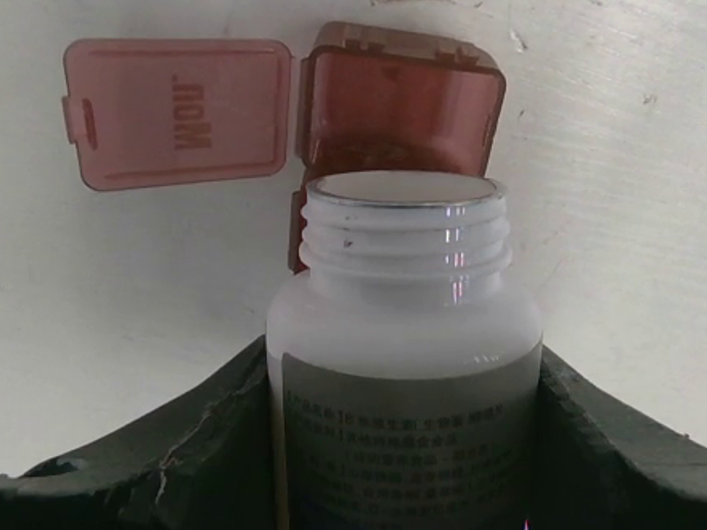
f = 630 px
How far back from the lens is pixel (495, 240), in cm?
10.2 cm

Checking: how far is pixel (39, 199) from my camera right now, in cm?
16.4 cm

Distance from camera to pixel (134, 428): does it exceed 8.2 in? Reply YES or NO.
NO

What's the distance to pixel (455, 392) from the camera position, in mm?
97 mm

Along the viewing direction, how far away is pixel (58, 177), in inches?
6.3 in

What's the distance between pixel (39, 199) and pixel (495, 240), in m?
0.120 m

